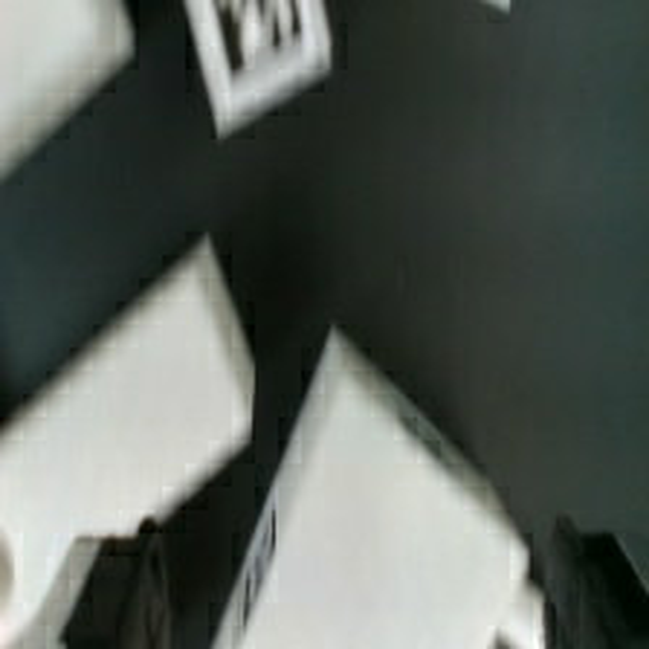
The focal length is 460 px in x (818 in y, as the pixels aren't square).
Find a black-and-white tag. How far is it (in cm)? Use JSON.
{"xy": [256, 56], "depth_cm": 11.1}
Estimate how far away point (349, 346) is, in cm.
15.6
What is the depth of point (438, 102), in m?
0.147
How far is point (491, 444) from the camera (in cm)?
16.8
